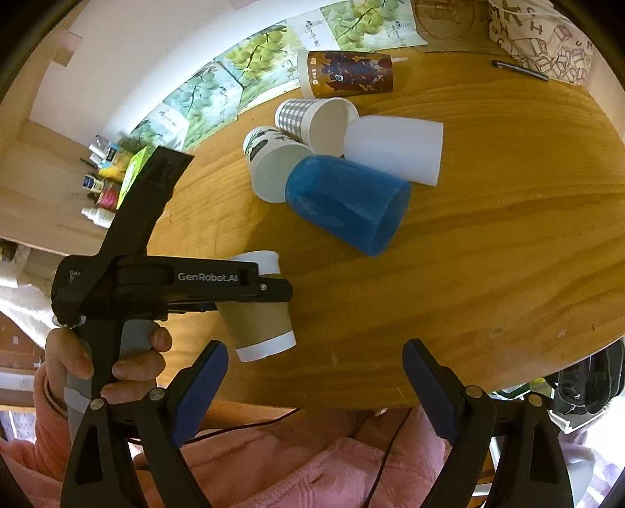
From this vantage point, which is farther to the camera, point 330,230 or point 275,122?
point 275,122

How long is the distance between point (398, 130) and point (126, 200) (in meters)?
0.21

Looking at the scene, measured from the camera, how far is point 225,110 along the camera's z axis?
0.37 metres

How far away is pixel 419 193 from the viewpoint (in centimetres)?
21.3

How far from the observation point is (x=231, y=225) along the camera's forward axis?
0.974ft

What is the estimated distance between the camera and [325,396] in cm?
21.6

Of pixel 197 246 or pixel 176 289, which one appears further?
pixel 197 246

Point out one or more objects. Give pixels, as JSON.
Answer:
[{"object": "pen", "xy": [520, 70]}]

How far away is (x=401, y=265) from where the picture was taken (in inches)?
8.28

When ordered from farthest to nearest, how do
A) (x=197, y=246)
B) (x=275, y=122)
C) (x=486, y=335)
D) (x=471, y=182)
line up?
(x=197, y=246)
(x=275, y=122)
(x=471, y=182)
(x=486, y=335)

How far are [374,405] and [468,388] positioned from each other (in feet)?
0.49

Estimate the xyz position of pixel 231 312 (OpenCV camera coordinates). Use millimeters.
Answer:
(-56, 23, 152)

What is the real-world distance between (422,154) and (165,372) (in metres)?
0.44

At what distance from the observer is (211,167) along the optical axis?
0.34 metres

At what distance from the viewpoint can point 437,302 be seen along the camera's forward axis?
0.634 ft

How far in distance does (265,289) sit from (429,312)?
0.14 metres

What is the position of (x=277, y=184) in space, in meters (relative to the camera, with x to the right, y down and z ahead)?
(-0.040, -0.095, 0.233)

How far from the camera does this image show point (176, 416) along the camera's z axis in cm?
6.2
